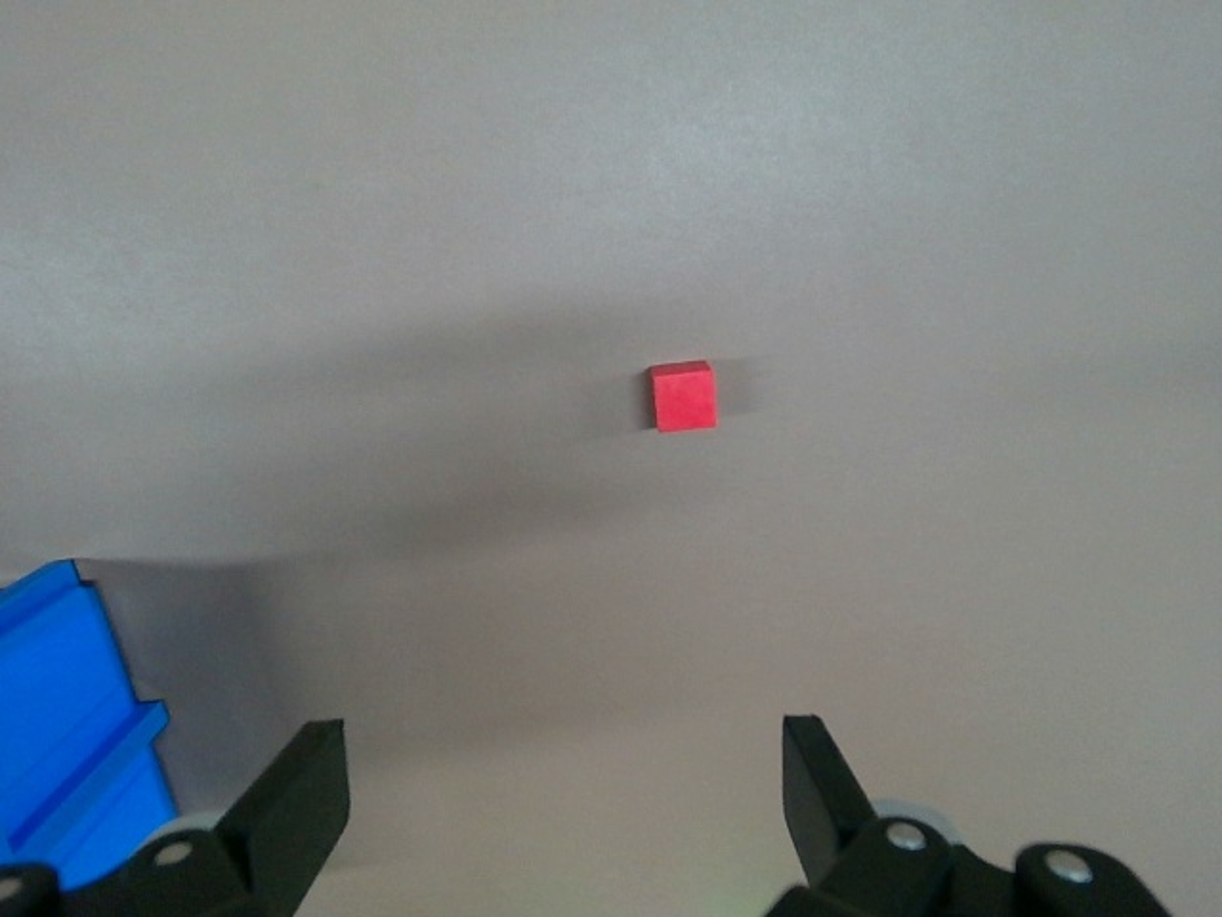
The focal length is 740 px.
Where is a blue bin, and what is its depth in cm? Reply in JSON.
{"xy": [83, 782], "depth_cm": 45.5}
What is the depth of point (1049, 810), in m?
0.57
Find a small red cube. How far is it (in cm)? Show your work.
Location: (684, 390)
Endpoints: (680, 364), (688, 429)
Size in the image = sqrt((688 - 680)^2 + (429 - 364)^2) = 65 px
Actual size ≈ 3.9 cm
Depth = focal length * actual size / size in the image = 740 * 3.9 / 65 = 44.4 cm
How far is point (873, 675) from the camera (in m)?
0.53
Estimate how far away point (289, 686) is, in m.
0.53
